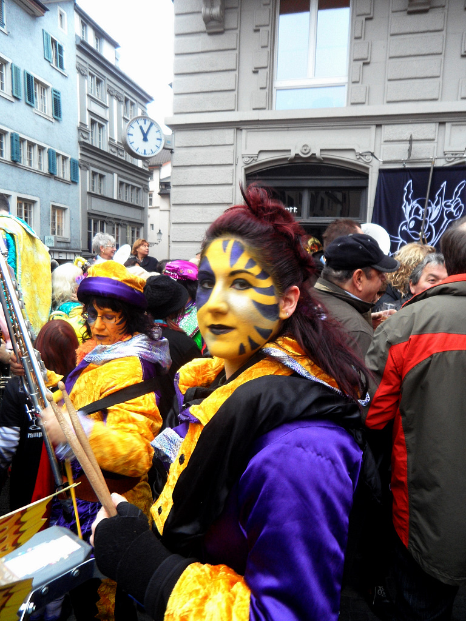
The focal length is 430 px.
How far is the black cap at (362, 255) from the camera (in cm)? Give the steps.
Edge pixels: (324, 257), (400, 262)
Physical size ≈ 25.7 cm
Size in pixels = √((400 - 324)² + (262 - 257)²) = 76 px
Distance = focal length · physical size / size in pixels = 430 · 25.7 / 76 = 145.4 cm
